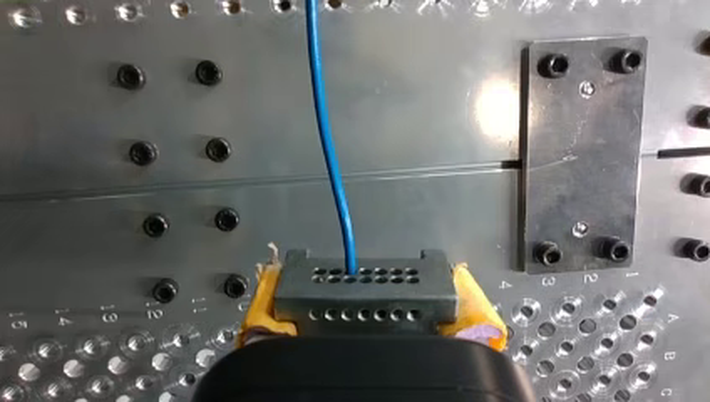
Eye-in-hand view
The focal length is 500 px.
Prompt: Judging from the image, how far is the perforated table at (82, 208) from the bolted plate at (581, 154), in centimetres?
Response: Somewhere around 21.3 centimetres.

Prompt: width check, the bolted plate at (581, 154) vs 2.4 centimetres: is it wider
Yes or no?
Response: Yes.

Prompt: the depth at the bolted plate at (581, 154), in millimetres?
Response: The bolted plate at (581, 154) sits about 217 millimetres away.

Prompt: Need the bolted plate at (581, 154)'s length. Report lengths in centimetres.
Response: 9.9 centimetres.

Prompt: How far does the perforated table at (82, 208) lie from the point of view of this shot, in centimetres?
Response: It's 21.4 centimetres away.

